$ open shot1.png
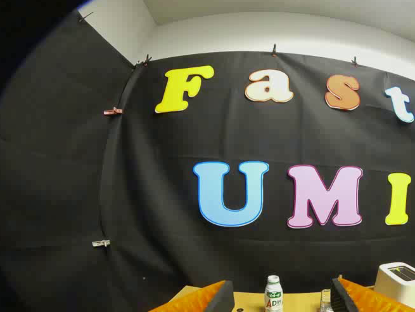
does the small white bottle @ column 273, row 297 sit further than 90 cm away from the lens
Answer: no
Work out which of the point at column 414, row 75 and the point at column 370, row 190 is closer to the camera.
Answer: the point at column 370, row 190
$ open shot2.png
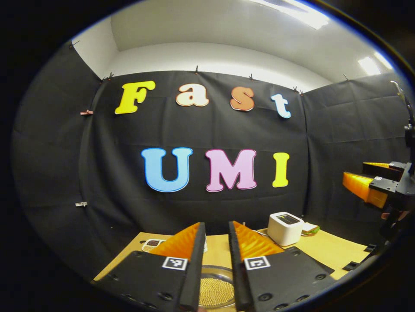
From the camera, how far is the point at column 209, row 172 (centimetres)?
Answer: 88.6 cm
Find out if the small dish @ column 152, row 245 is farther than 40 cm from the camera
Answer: yes
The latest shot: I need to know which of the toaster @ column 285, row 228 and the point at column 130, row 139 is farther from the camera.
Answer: the point at column 130, row 139
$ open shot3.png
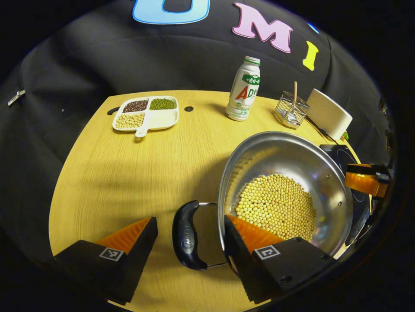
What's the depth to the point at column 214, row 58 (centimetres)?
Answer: 42.2 cm
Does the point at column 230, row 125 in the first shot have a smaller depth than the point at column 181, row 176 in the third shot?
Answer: no
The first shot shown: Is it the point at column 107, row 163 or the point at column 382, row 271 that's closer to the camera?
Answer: the point at column 382, row 271
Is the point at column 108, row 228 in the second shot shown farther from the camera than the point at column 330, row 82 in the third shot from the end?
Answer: no
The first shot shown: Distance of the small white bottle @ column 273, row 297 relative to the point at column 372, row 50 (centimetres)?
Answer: 181.0 cm
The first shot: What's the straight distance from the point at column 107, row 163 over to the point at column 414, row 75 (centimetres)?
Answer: 209.8 cm
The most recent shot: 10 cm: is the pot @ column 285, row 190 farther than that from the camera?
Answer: yes
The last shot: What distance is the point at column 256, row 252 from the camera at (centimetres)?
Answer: 6.5 cm
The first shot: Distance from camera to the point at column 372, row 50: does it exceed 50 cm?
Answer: yes
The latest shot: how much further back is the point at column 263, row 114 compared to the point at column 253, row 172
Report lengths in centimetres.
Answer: 19.9 cm
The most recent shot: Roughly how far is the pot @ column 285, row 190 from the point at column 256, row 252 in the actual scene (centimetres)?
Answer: 19.9 cm
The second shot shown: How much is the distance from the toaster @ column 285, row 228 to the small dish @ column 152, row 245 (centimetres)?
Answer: 70.6 cm
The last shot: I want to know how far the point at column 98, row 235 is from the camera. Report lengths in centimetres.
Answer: 12.2 cm
